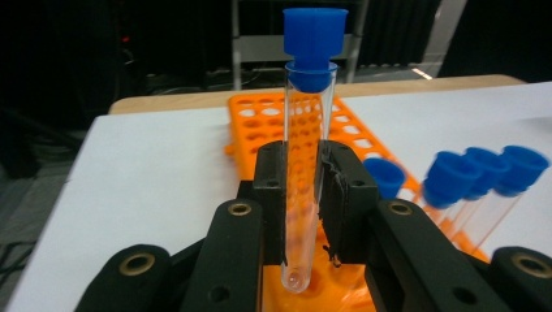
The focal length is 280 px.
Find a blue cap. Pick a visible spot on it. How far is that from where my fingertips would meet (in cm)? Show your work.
Where the fingertips would meet: at (300, 175), depth ~ 11.4 cm
Blue cap: at (386, 172), depth ~ 8.9 cm
Ahead = object depth - fingertip depth = 8.9 - 11.4 = -2.5 cm
Right of the fingertips ~ 2.5 cm
Down from the fingertips ~ -0.3 cm
Distance = sqrt(ahead**2 + right**2 + down**2) = sqrt((-2.5)**2 + 2.5**2 + (-0.3)**2) = 3.5 cm
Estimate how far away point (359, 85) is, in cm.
53.6
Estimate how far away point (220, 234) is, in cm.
6.3
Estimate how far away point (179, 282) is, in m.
0.063
